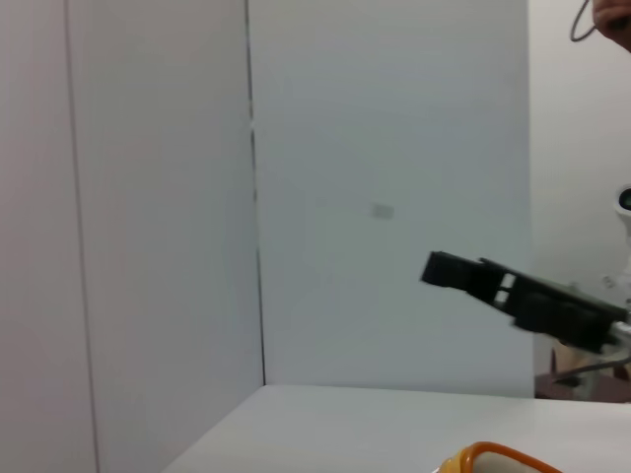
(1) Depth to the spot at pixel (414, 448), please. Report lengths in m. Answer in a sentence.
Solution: That's 0.678 meters.
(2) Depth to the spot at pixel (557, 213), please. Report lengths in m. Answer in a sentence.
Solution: That's 1.747 meters.
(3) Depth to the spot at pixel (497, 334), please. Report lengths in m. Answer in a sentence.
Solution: That's 0.828 meters.
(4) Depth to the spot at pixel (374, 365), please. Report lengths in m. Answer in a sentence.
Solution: That's 0.887 meters.
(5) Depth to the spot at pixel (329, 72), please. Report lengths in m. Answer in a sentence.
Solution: That's 0.861 meters.
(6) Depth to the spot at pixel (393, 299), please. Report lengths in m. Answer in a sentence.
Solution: That's 0.869 meters.
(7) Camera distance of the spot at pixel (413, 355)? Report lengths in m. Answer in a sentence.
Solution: That's 0.868 meters.
